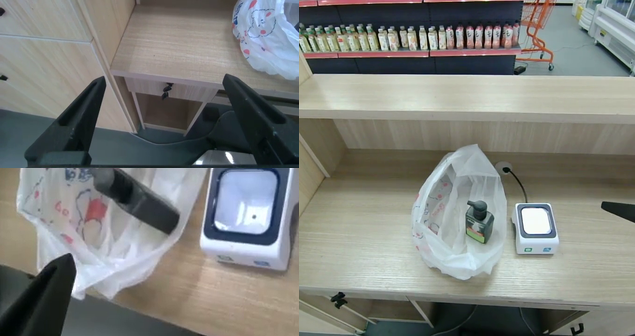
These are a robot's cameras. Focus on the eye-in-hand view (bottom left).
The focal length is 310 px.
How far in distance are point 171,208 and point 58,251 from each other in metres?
0.160

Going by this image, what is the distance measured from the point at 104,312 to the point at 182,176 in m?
1.031

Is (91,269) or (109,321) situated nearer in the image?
(91,269)

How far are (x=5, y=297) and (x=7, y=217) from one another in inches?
47.28

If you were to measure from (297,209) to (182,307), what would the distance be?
7.07 inches

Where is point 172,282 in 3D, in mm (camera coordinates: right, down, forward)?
(31, 41, 408)

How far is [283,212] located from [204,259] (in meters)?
0.117

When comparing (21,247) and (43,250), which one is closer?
(43,250)

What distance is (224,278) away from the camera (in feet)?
1.203

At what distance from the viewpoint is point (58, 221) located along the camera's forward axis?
0.477 m

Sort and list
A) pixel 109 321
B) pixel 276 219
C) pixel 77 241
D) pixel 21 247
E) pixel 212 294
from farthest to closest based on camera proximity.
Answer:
1. pixel 109 321
2. pixel 21 247
3. pixel 77 241
4. pixel 212 294
5. pixel 276 219

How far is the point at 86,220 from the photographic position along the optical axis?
0.503m

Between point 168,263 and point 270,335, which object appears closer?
point 270,335

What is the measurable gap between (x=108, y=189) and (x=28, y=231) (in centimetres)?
33.8

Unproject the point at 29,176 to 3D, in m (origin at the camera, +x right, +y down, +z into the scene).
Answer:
(-0.160, -0.100, 0.429)

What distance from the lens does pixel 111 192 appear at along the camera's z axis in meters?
0.357

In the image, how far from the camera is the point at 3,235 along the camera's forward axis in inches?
26.65

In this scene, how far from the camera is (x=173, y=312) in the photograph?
15.59 inches

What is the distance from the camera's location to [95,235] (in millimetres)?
499

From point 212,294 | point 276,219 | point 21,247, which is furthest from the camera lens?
point 21,247

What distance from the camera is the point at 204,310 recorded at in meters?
0.370

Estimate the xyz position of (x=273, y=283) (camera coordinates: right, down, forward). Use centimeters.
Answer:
(13.9, 3.5, 33.3)

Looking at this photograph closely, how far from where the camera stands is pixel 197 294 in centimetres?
38.1
